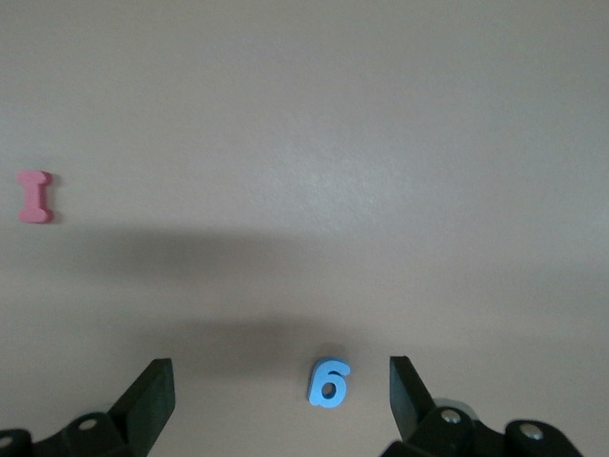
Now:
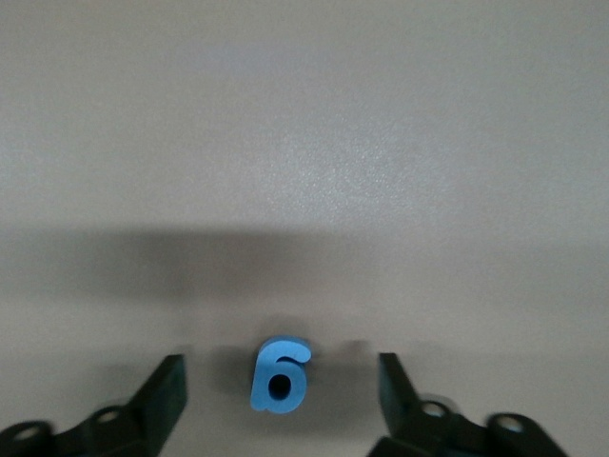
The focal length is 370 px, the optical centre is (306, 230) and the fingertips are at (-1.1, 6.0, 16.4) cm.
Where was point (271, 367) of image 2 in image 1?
[324, 377]
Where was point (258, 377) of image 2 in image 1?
[316, 383]
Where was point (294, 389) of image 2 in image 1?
[338, 392]
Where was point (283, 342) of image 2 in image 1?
[332, 361]
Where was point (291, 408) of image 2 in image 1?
[335, 404]
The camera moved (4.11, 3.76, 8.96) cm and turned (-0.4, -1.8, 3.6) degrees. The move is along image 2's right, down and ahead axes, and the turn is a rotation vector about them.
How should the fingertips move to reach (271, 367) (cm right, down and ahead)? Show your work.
In image 1: (324, 377)
Lens distortion: small
Without the rotation = (324, 377) rotated by (0.4, 1.8, -3.6) degrees = (345, 373)
Shift in x = 345 − 271 = 74 px
Pixels from centre = 345 − 306 = 39 px
Depth = (focal length × move right − pixels from centre × move ahead) / shift = (370 × 4.11 − 39 × 8.96) / 74 = (1520.7 − 349.44) / 74 = 1171.26 / 74 = 15.8 cm
Right of the camera = (x − centre x) × depth / focal length = (271 − 306) × 15.8 / 370 = -1.5 cm
Down from the camera = (y − centre y) × depth / focal length = (367 − 230) × 15.8 / 370 = 5.9 cm
From the fingertips = (right, down, depth) − fingertips = (-1.5, 5.9, 15.8) − (-1.1, 6.0, 16.4) = (-0.4, -0.1, -0.6) cm
Between the fingers? yes
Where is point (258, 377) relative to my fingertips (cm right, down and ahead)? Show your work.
In image 1: (316, 383)
Lens distortion: small
Without the rotation = (316, 383) rotated by (0.4, 1.8, -3.6) degrees = (337, 379)
Shift in x = 337 − 258 = 79 px
Pixels from centre = 337 − 306 = 31 px
Depth = (focal length × move right − pixels from centre × move ahead) / shift = (370 × 4.11 − 31 × 8.96) / 79 = (1520.7 − 277.76) / 79 = 1242.94 / 79 = 15.7 cm
Right of the camera = (x − centre x) × depth / focal length = (258 − 306) × 15.7 / 370 = -2.0 cm
Down from the camera = (y − centre y) × depth / focal length = (377 − 230) × 15.7 / 370 = 6.2 cm
From the fingertips = (right, down, depth) − fingertips = (-2.0, 6.2, 15.7) − (-1.1, 6.0, 16.4) = (-0.9, 0.2, -0.7) cm
Between the fingers? yes
